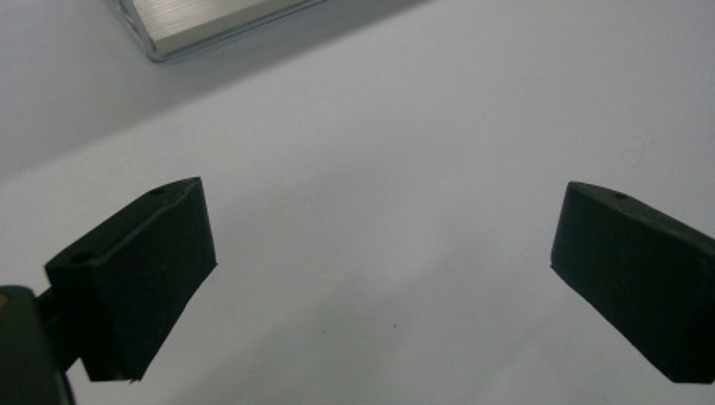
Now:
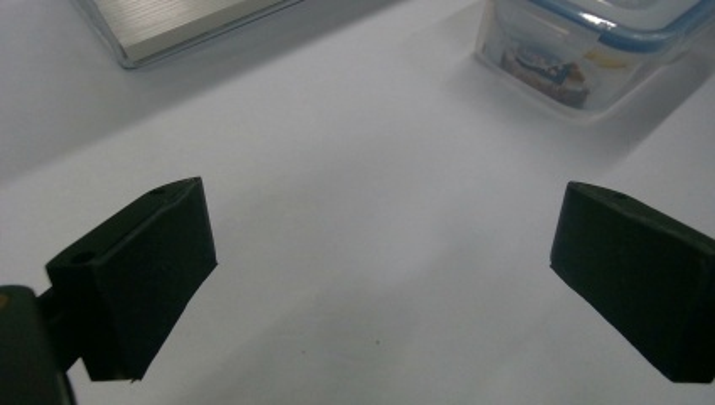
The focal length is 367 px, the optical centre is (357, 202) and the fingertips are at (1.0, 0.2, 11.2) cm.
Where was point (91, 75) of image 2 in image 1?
[121, 66]
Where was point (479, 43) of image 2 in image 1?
[499, 44]
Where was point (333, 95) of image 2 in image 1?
[352, 92]
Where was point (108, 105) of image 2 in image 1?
[137, 95]
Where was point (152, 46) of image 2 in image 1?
[180, 40]
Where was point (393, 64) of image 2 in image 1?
[413, 63]
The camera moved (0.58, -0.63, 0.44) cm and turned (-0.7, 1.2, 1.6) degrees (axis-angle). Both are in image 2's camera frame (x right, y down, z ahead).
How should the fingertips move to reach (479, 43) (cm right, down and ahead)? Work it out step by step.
Same point in image 1: (499, 44)
Lens distortion: small
With the camera's turn undone = (499, 44) rotated by (0.7, -1.2, -1.6) degrees = (486, 36)
Shift in x = 486 - 479 = 7 px, too small to triangulate
Depth by eye ~ 22.0 cm
Right of the camera = (x - centre x) * depth / focal length = (479 - 357) * 22.0 / 367 = 7.3 cm
Down from the camera = (y - centre y) * depth / focal length = (43 - 202) * 22.0 / 367 = -9.5 cm
Offset = (right, down, depth) - fingertips = (7.3, -9.5, 22.0) - (1.0, 0.2, 11.2) = (6.3, -9.7, 10.8) cm
Between the fingers? no
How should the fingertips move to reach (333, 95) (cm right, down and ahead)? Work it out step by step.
Same point in image 1: (352, 92)
Lens distortion: small, but there's too little parallax to triangulate reliably
Depth by eye ~ 20.2 cm
Right of the camera = (x - centre x) * depth / focal length = (333 - 357) * 20.2 / 367 = -1.3 cm
Down from the camera = (y - centre y) * depth / focal length = (95 - 202) * 20.2 / 367 = -5.9 cm
Offset = (right, down, depth) - fingertips = (-1.3, -5.9, 20.2) - (1.0, 0.2, 11.2) = (-2.3, -6.1, 9.0) cm
Between the fingers? no
